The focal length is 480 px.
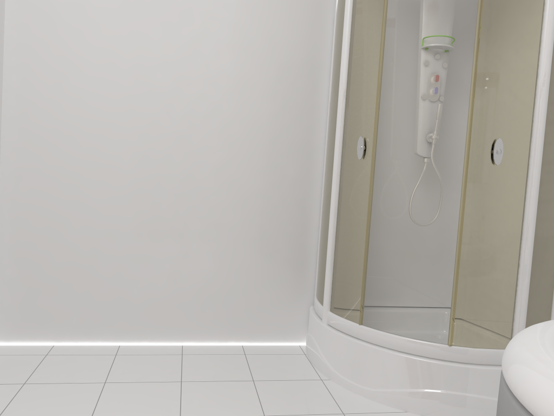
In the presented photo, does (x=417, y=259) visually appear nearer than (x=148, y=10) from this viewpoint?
No

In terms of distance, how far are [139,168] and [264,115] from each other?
2.41 ft

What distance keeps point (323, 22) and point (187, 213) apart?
1304 millimetres

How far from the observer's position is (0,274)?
97.2 inches

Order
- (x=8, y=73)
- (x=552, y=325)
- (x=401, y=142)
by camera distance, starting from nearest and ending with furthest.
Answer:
1. (x=552, y=325)
2. (x=8, y=73)
3. (x=401, y=142)

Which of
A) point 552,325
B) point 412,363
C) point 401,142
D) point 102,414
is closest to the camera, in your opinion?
point 552,325

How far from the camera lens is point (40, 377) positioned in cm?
214

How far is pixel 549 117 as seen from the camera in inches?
77.6

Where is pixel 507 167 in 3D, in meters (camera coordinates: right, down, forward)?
(0.94, -0.17, 1.96)

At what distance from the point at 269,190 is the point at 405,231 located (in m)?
0.85

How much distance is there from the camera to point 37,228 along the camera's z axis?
8.15 ft

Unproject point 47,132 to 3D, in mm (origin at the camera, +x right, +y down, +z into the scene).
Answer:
(-1178, -384, 2462)

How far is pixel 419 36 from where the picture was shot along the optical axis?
261cm

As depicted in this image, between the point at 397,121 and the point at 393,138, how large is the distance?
103 mm

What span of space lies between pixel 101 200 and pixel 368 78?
4.89 ft

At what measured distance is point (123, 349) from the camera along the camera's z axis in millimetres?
2538

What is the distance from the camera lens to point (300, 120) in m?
2.70

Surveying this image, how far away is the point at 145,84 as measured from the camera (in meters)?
2.53

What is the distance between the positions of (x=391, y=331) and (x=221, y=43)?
1.88m

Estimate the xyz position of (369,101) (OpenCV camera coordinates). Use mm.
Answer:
(423, -487, 2198)

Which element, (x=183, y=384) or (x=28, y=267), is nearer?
(x=183, y=384)

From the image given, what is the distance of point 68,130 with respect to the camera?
248 cm

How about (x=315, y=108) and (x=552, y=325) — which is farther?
(x=315, y=108)
